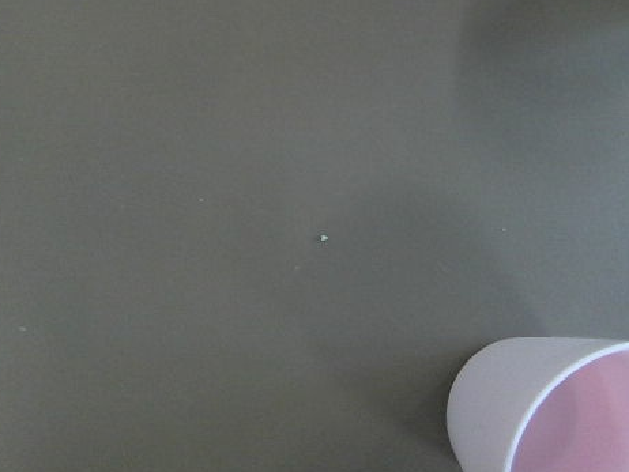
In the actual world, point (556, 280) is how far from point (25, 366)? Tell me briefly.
The Euclidean distance from point (556, 280) to point (25, 366) measures 19.7 centimeters.
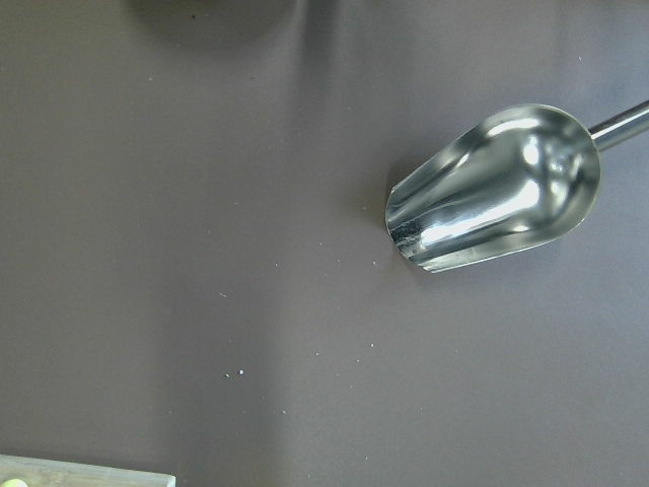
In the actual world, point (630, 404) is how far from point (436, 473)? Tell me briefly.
The Euclidean distance from point (630, 404) to point (436, 473) measures 16.0 centimeters.
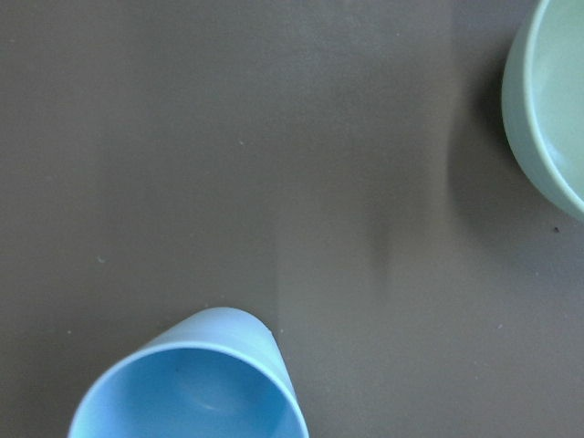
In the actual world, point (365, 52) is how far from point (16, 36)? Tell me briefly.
The Euclidean distance from point (365, 52) to point (16, 36) measures 17.5 centimeters.
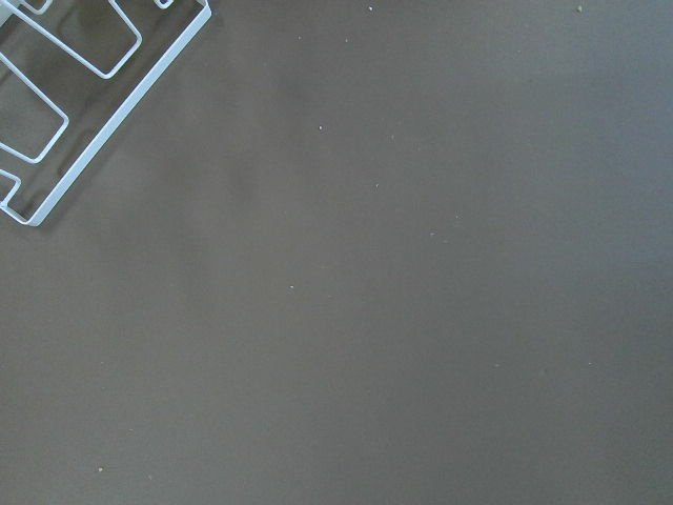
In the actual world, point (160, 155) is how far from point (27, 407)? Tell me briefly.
The Euclidean distance from point (160, 155) to point (27, 407) measures 22.3 centimeters.
